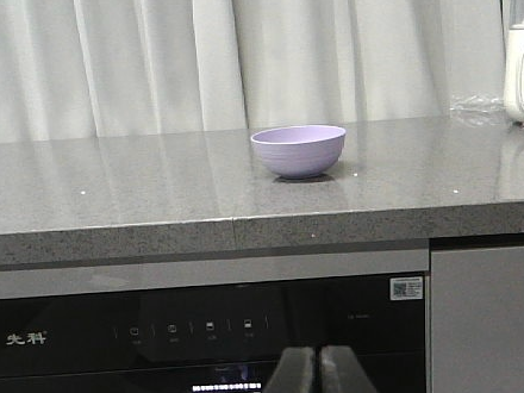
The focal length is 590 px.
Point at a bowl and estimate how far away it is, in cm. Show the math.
Location: (301, 151)
Edges: (255, 151), (341, 151)
Size in the image = 341 − 255 = 86 px
Actual size ≈ 11.6 cm
Distance = focal length × actual size ÷ size in the image = 590 × 11.6 ÷ 86 = 79.6 cm
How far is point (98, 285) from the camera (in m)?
0.724
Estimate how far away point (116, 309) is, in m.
0.738
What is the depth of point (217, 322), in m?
0.745
